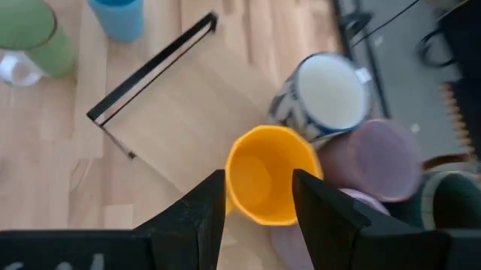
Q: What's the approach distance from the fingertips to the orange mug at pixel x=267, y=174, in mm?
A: 172mm
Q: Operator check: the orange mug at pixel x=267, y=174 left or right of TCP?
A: Right
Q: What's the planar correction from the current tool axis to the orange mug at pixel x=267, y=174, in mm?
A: 25mm to the right / 95mm down
